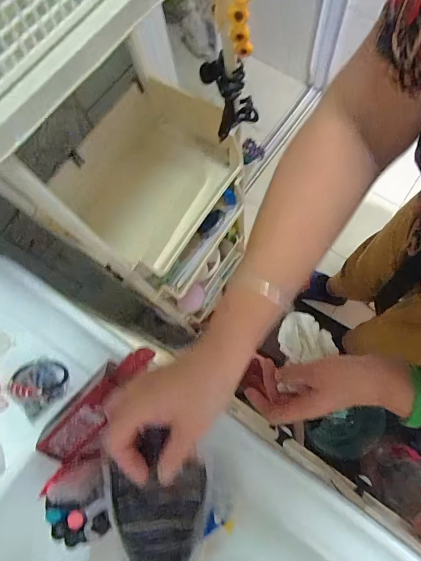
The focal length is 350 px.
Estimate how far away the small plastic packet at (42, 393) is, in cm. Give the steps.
Edges: (16, 402), (63, 364)
True size: about 7.8 cm
Size in pixels = sqrt((63 - 16)^2 + (402 - 364)^2) = 60 px
Depth = focal length * true size / size in pixels = 350 * 7.8 / 60 = 45.5 cm
